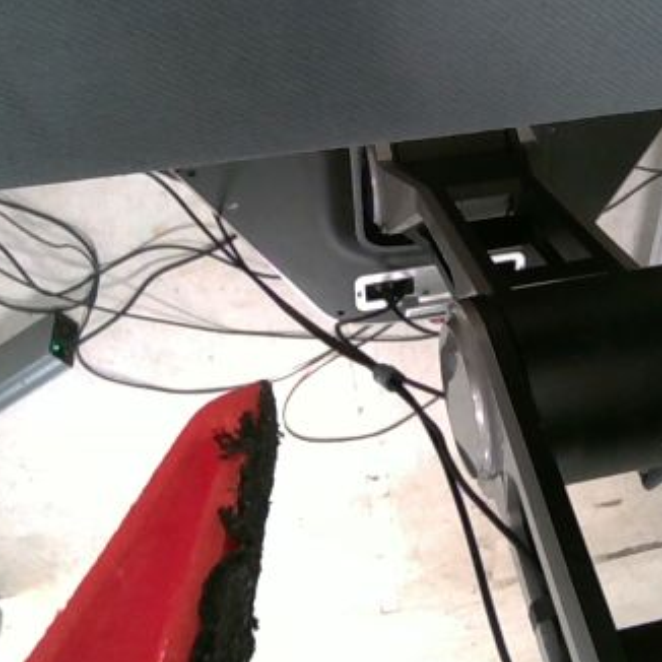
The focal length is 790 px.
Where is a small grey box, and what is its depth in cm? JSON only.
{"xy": [15, 372], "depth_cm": 130.9}
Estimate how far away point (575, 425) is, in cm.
43.7
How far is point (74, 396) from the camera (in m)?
1.437
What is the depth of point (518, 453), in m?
0.402
